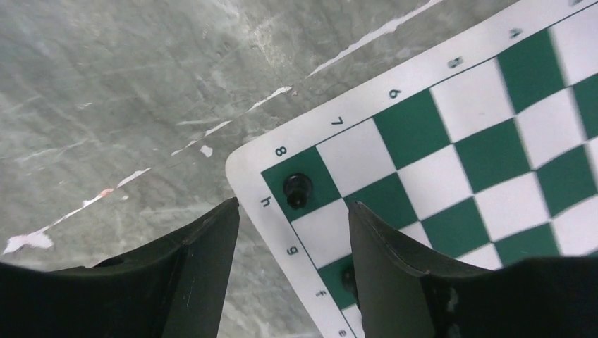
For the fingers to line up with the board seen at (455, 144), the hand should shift 9.7 centimetres to the right.
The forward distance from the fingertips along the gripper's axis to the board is 4.8 centimetres.
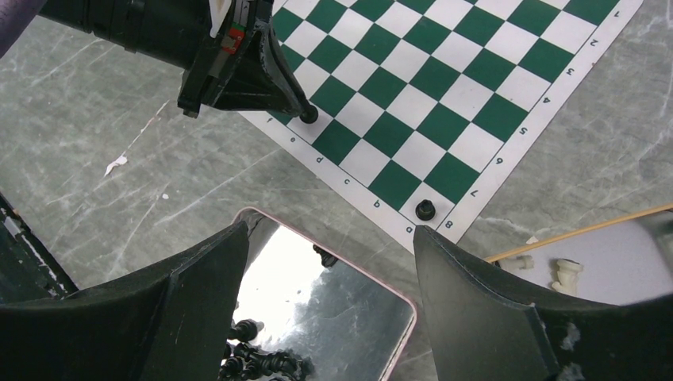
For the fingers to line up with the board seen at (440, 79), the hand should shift 10.3 centimetres to the right.
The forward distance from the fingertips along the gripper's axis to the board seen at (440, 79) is 22.4 centimetres.
